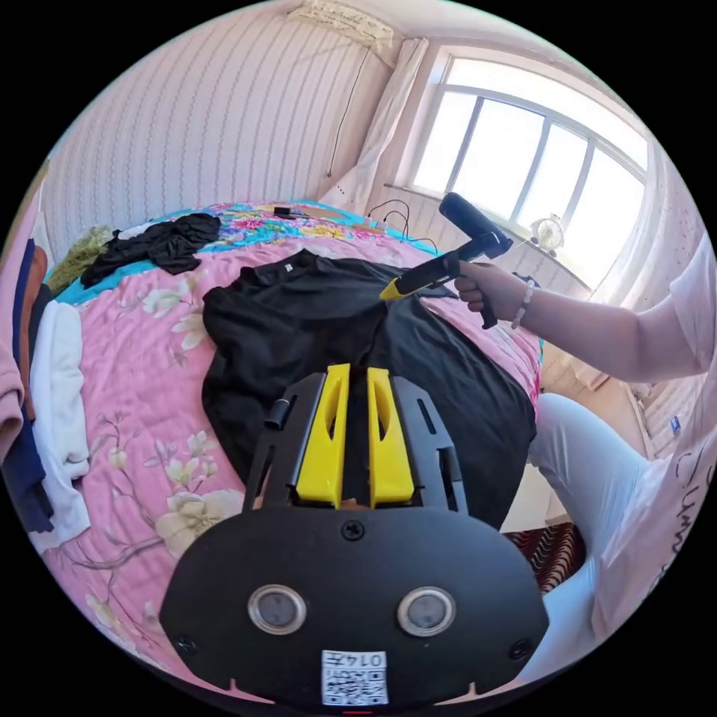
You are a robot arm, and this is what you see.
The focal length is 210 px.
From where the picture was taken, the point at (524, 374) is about 46.8 cm away.
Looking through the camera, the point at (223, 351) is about 27.6 cm away.
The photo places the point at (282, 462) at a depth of 6.8 cm.
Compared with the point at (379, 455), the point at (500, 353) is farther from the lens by 41.1 cm.
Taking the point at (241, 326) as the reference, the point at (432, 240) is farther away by 144.7 cm.
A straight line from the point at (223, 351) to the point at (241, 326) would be 6.1 cm long.
